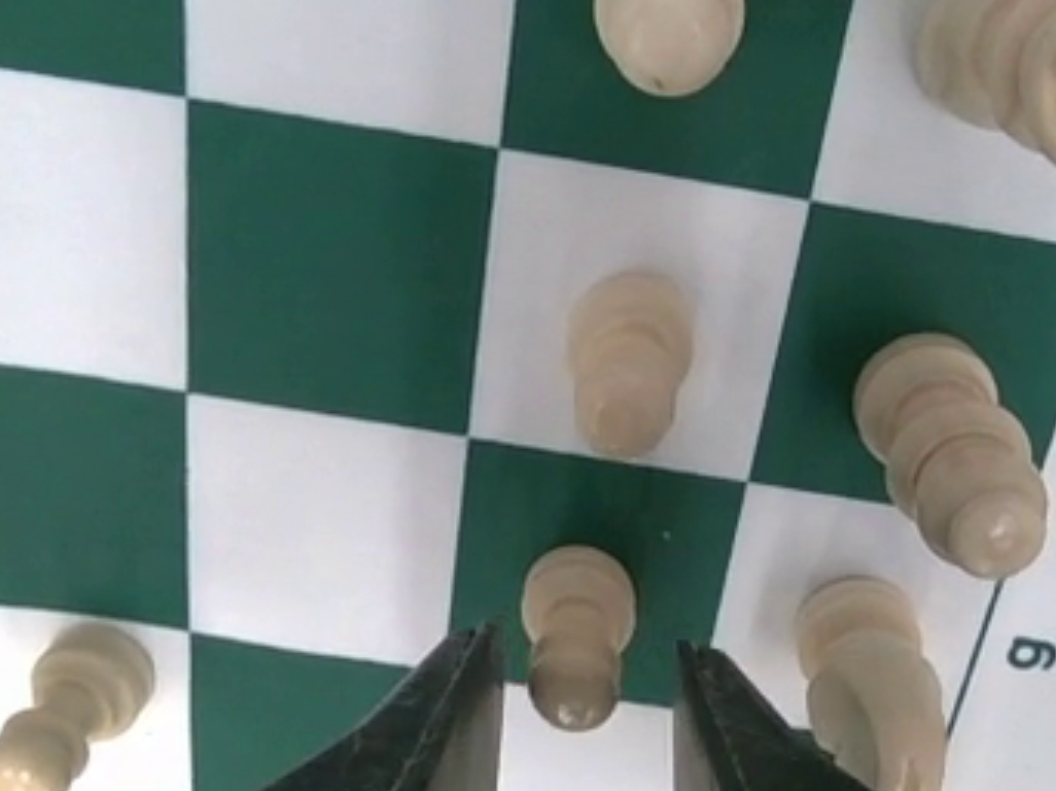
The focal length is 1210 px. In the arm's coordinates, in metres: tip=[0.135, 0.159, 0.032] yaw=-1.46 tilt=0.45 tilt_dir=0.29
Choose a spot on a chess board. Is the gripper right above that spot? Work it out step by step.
Chess board: at (137, 183)
Where the gripper would land: (581, 675)
Error right in the picture: about -0.055 m
Error up in the picture: about 0.055 m
Picture right, in the arm's axes = (cos(yaw), sin(yaw)) = (cos(-1.46), sin(-1.46)) = (0.111, -0.994)
Picture up, in the arm's axes = (-sin(yaw), cos(yaw)) = (0.994, 0.111)
Move = error right * picture right + error up * picture up = -0.055 * (0.111, -0.994) + 0.055 * (0.994, 0.111) = (0.049, 0.061) m
Goal = tip + move = (0.135, 0.159) + (0.049, 0.061) = (0.184, 0.220) m
Distance to move = sqrt(0.049^2 + 0.061^2) = 0.078 m
Lined up (within 0.02 m)? 0.078 >= 0.02, so no
